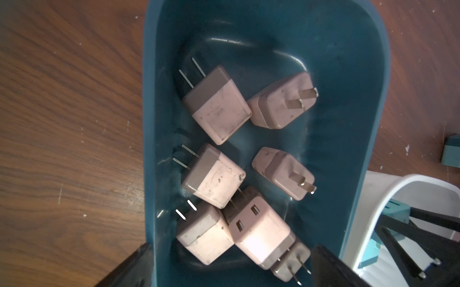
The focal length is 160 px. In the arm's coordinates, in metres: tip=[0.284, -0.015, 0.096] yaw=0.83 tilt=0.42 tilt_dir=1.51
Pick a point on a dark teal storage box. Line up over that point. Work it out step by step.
Dark teal storage box: pixel (269, 39)
Going straight down, the gripper lands at: (212, 200)
Offset right in the image ≈ 0.057 m
Offset up in the image ≈ 0.127 m
Image right, in the arm's axes = (cos(yaw), sin(yaw)) = (cos(0.83), sin(0.83)) = (0.675, 0.738)
Image up, in the arm's axes = (-sin(yaw), cos(yaw)) = (-0.738, 0.675)
Move = offset right * image right + offset up * image up = 0.057 * (0.675, 0.738) + 0.127 * (-0.738, 0.675) = (-0.055, 0.128) m
New position = tip + move = (0.284, -0.015) + (-0.055, 0.128) = (0.229, 0.113) m
Distance to move = sqrt((-0.055)^2 + 0.128^2) = 0.139 m
Lined up to begin with (within 0.02 m)? 0.139 >= 0.02, so no
